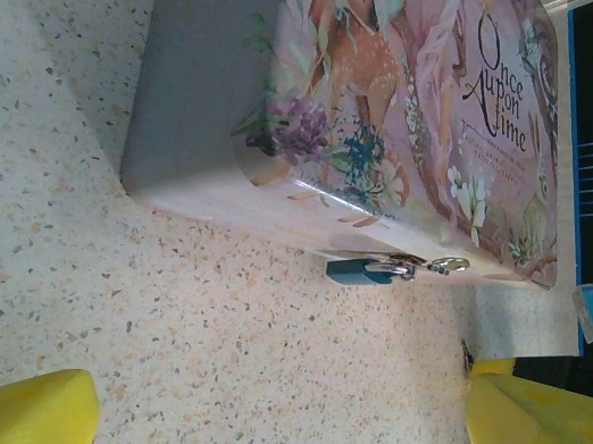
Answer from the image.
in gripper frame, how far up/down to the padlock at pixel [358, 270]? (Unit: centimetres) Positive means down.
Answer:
+4.0
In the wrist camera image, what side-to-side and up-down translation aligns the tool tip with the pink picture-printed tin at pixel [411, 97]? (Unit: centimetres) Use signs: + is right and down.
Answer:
+4.6, -4.4
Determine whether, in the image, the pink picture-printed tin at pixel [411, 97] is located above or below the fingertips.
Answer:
Above
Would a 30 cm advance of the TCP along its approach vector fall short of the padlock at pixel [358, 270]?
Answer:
No
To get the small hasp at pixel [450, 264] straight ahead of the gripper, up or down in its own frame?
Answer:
down
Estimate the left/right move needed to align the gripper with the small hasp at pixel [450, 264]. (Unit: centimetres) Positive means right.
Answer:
+7.2
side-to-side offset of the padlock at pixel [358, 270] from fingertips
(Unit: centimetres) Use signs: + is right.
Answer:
+3.7
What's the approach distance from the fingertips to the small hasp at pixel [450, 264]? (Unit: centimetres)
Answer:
9.5
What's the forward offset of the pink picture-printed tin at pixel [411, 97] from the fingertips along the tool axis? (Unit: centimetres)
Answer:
9.6
